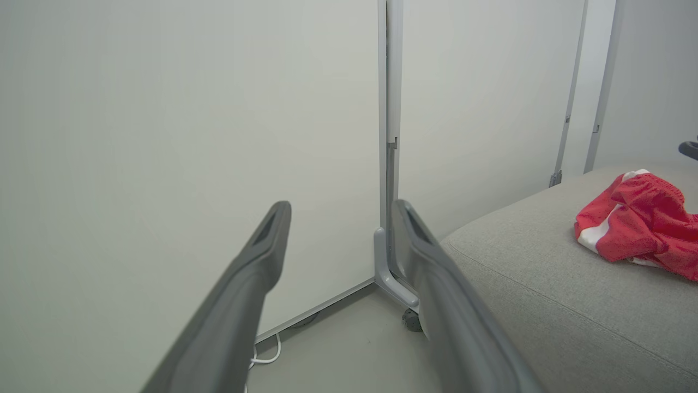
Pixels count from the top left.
<question>What's the distance from my viewpoint to the seat at <545, 305>? Roughly is fine.</question>
<answer>~36 cm</answer>
<question>What's the distance from my viewpoint to the red shorts at <638, 224>? Roughly is fine.</question>
<answer>~36 cm</answer>
<question>How do the spot at <405, 125> and the spot at <106, 232> compare, which is closer to the camera?</question>
<answer>The spot at <106, 232></answer>
